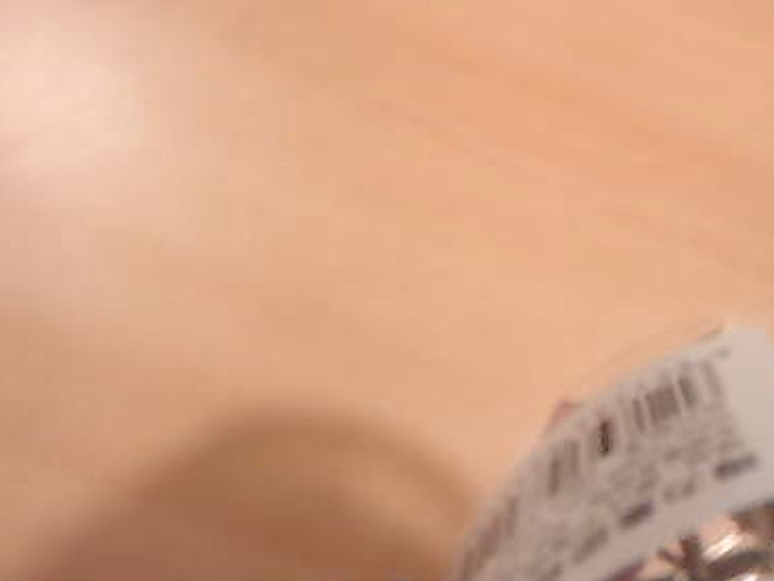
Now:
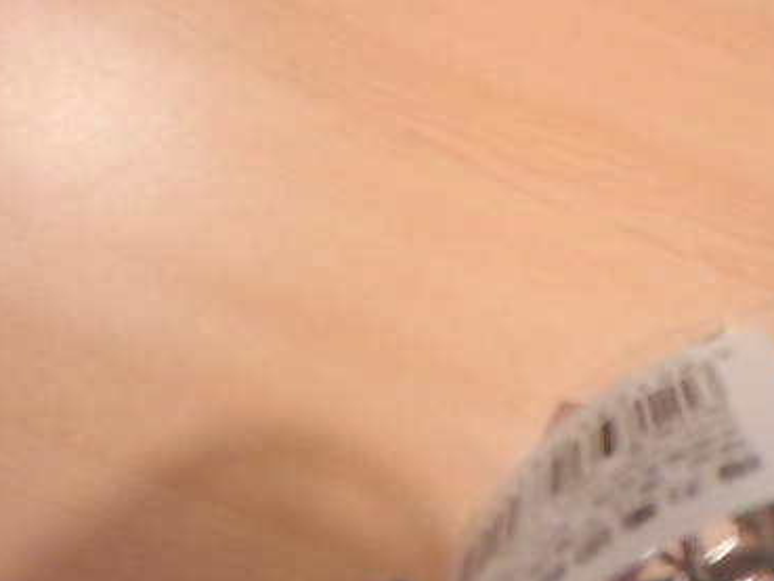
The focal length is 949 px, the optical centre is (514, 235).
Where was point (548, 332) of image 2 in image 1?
[534, 323]
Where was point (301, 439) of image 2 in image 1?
[260, 437]
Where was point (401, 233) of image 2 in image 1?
[375, 214]
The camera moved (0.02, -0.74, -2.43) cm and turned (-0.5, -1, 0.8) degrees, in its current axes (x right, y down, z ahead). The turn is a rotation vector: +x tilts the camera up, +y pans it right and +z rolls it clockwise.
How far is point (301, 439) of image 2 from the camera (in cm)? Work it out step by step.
Match in image 1: (260, 437)
Lens distortion: small
With the camera's turn undone = (260, 437) rotated by (0.5, 1, -0.8) degrees = (281, 431)
Disparity in x = 281 - 301 = -20 px
Pixels from centre = 281 - 514 = -233 px
Depth = (focal length * move right - pixels from centre * move ahead) / disparity = (949 * 0.02 - (-233) * (-2.43)) / (-20) = (18.98 - 566.19) / (-20) = -547.21 / (-20) = 27.4 cm
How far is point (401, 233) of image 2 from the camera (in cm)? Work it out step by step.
Match in image 1: (375, 214)
Lens distortion: small
With the camera's turn undone = (375, 214) rotated by (0.5, 1, -0.8) degrees = (392, 208)
Disparity in y = 208 - 233 = -25 px
Pixels from centre = 208 - 235 = -27 px
Depth = (focal length * move down - pixels from centre * move ahead) / disparity = (949 * (-0.74) - (-27) * (-2.43)) / (-25) = (-702.26 - 65.61) / (-25) = -767.87 / (-25) = 30.7 cm
